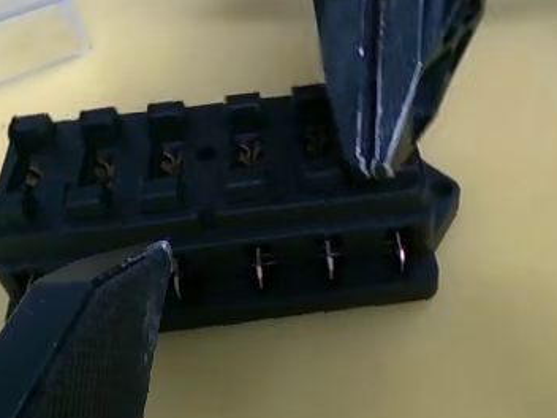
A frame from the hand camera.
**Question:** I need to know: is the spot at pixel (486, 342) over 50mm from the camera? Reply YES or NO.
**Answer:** YES

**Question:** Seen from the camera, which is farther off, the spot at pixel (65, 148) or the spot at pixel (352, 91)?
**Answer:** spot at pixel (65, 148)

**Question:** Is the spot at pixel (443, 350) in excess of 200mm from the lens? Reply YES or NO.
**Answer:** NO

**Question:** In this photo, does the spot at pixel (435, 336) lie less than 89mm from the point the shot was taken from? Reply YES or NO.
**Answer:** NO

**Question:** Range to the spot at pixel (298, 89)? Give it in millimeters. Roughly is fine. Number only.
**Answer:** 135

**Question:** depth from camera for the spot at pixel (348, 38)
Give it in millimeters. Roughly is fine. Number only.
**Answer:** 113

